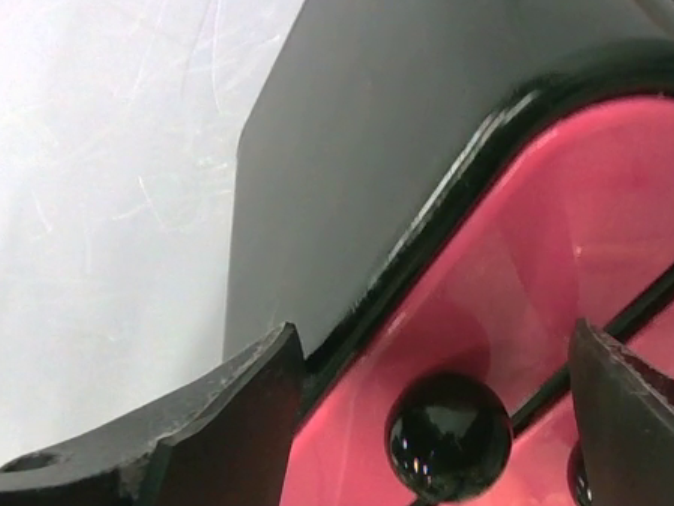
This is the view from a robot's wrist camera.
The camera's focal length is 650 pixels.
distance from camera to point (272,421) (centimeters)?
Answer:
12.5 cm
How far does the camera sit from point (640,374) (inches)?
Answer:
4.0 in
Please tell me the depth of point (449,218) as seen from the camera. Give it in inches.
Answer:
4.7 in
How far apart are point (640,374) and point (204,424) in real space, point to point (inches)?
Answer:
2.7 in
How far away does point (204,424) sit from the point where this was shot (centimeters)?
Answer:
9.3 cm
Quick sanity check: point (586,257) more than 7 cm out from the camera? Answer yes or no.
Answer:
yes
